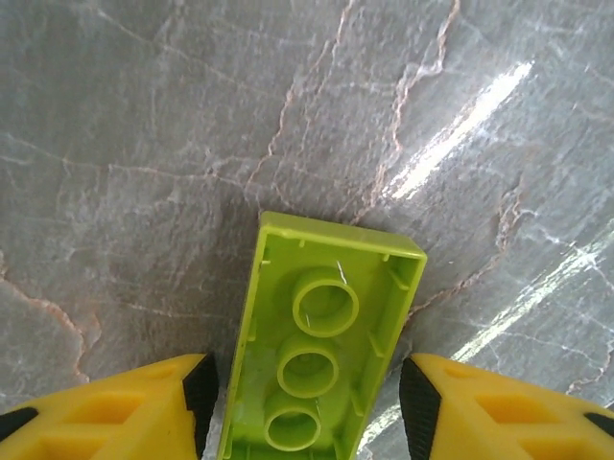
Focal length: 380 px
* **straight-line distance the surface at x=108, y=324 to the surface at x=487, y=415:** 79 millimetres
* **distance from camera to the surface at x=75, y=284:** 81 millimetres
* **straight-line distance the surface at x=449, y=175 to the surface at x=269, y=103:** 40 millimetres
* **front-most of the surface at x=108, y=324, the surface at x=487, y=415:** The surface at x=487, y=415
* **the surface at x=50, y=109 distance from viewpoint:** 69 millimetres
* **distance between the surface at x=50, y=109 and the surface at x=319, y=175:** 52 millimetres
* **the surface at x=269, y=103 z distance from camera:** 72 millimetres
